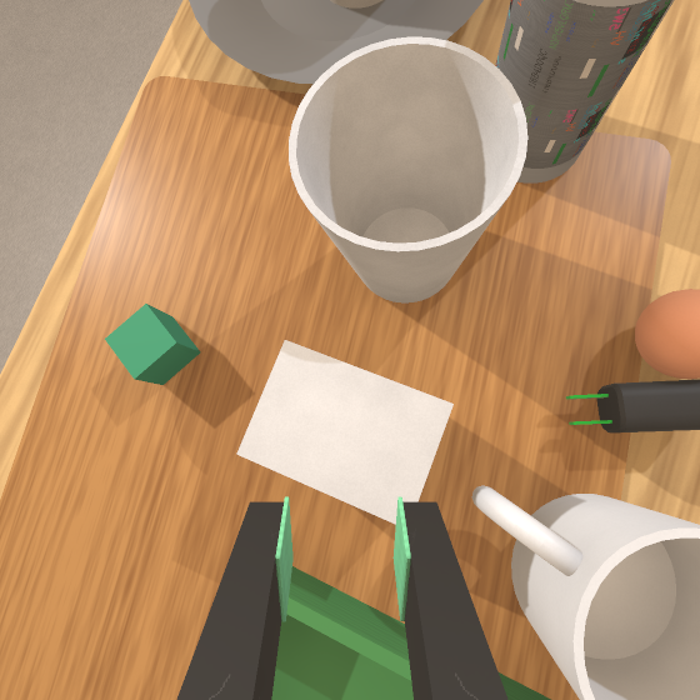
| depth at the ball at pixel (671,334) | 20.6 centimetres |
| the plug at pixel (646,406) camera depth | 21.0 centimetres |
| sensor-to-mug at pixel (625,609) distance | 21.7 centimetres |
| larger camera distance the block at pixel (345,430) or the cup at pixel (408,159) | The cup |
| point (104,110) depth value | 144.2 centimetres |
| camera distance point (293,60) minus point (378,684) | 6.0 centimetres |
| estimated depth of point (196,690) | 6.0 centimetres |
